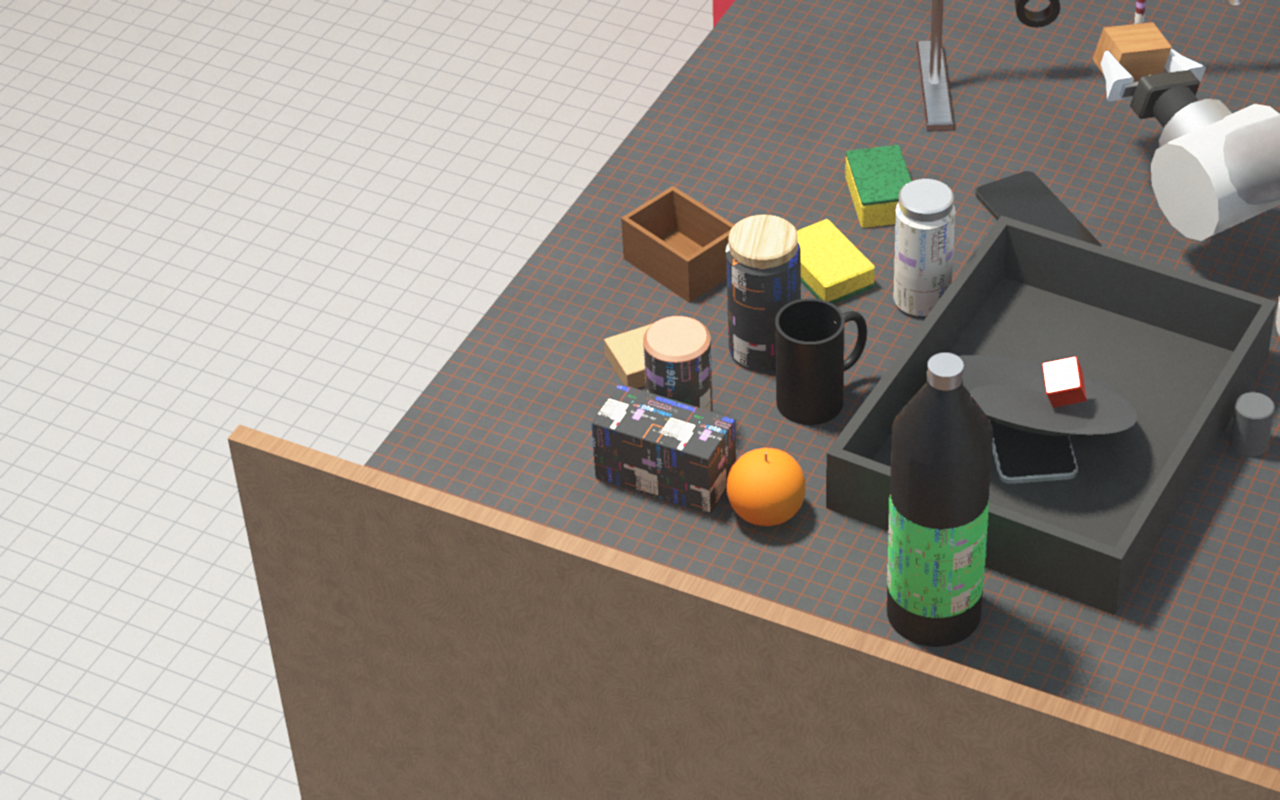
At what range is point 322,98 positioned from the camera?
15.013 feet

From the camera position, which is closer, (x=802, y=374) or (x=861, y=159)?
(x=802, y=374)

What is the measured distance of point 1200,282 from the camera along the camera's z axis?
8.892 feet

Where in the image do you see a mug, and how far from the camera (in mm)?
(813,359), 2630 mm

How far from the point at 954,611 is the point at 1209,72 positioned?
0.941 metres

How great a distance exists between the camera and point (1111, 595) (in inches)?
97.38

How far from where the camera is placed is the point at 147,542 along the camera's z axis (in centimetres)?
382.0

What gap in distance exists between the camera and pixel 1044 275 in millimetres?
2807

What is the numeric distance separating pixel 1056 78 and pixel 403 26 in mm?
1879

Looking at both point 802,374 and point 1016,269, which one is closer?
point 802,374

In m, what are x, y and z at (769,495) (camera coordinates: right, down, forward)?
(0.123, 0.090, 2.543)

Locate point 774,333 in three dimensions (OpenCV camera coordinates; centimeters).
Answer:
(13.6, -6.7, 271.3)

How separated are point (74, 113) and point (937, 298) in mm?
2231

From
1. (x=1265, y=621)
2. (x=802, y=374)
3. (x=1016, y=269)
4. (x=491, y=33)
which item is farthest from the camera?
(x=491, y=33)

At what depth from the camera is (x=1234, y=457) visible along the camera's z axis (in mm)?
2632

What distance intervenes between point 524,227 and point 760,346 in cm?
162.1

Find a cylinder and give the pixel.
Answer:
(1252, 424)

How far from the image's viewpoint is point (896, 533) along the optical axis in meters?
2.400

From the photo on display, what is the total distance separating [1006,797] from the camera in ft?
7.383
